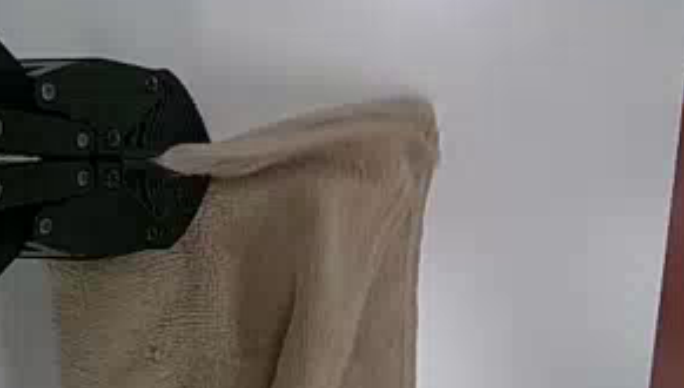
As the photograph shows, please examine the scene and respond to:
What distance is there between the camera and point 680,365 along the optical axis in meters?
2.235

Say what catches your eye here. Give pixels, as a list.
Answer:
- towel (224,325)

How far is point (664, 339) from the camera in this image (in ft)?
6.949

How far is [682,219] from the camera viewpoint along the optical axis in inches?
80.15

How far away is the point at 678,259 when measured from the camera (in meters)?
2.072

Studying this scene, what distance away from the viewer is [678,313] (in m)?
2.143
